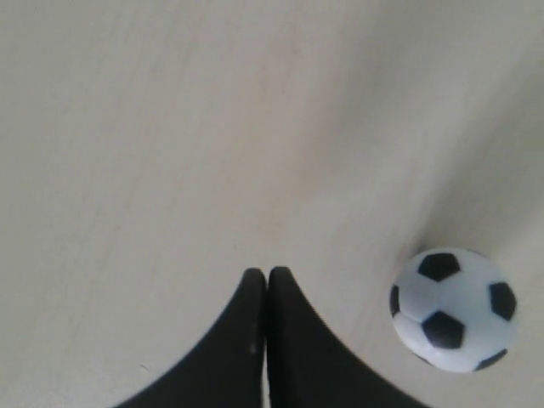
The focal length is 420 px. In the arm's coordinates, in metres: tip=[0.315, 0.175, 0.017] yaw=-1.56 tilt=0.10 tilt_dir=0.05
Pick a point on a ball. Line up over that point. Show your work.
Ball: at (452, 301)
Where the gripper would land: (268, 262)
Error right in the image ≈ 0.046 m
Error up in the image ≈ 0.007 m (measured parallel to the ground, though from here the point appears below the landing spot)
Image right, in the arm's axes = (cos(yaw), sin(yaw)) = (cos(-1.56), sin(-1.56)) = (0.011, -1.000)
Image up, in the arm's axes = (-sin(yaw), cos(yaw)) = (1.000, 0.011)
Move = error right × image right + error up × image up = 0.046 × (0.011, -1.000) + 0.007 × (1.000, 0.011) = (0.008, -0.046) m
New position = tip + move = (0.315, 0.175) + (0.008, -0.046) = (0.323, 0.129) m
Length of the move = √(0.008² + (-0.046)²) = 0.047 m
Lined up before the move (within 0.02 m)? 0.047 ≥ 0.02, so no
